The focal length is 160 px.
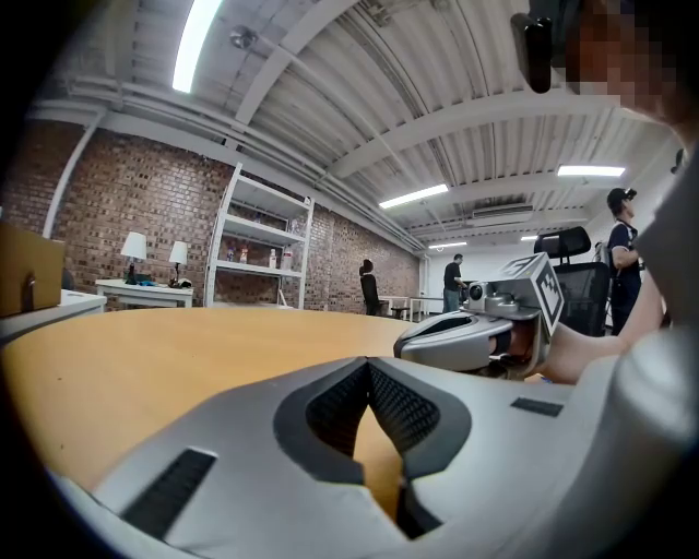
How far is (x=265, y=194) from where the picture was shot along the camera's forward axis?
1.553 metres

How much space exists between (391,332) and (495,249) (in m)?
5.444

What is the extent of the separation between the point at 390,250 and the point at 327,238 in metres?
2.246

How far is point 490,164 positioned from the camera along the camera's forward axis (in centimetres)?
202.2

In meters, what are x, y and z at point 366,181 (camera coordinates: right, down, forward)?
(0.074, -1.788, 2.955)

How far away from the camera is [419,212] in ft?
12.959

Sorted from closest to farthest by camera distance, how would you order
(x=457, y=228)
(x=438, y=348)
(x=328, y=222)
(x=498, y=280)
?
(x=438, y=348) → (x=498, y=280) → (x=328, y=222) → (x=457, y=228)

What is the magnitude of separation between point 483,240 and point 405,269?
8.615 feet

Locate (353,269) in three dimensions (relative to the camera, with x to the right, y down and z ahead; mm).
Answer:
(-187, -98, 3371)

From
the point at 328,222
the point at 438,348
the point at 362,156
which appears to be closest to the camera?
the point at 438,348

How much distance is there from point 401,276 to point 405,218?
69.37 inches

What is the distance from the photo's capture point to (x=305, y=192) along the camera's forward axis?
2.488m

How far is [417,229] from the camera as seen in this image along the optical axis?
4708 mm

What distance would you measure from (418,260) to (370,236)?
8.508ft

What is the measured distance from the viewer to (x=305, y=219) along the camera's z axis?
8.282ft

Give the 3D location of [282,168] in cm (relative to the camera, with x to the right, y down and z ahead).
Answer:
(-121.3, -159.5, 210.4)

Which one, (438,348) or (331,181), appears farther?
(331,181)

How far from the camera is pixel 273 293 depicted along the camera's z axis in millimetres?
2081

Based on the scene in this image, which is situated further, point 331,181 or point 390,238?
point 390,238

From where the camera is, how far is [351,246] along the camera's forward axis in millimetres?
3352

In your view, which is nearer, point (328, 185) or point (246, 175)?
point (246, 175)

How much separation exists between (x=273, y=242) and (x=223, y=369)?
2156 mm

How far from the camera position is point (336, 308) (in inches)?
116.99
